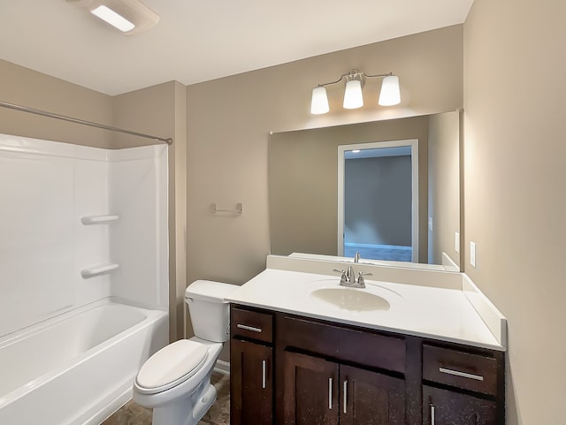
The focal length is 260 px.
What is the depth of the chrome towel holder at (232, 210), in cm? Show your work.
Edge pixels: (209, 208), (242, 208)
True span ≈ 26.7 cm
Apparent span = 242 - 209 = 33 px
Depth = focal length * true span / apparent span = 260 * 26.7 / 33 = 210.4 cm
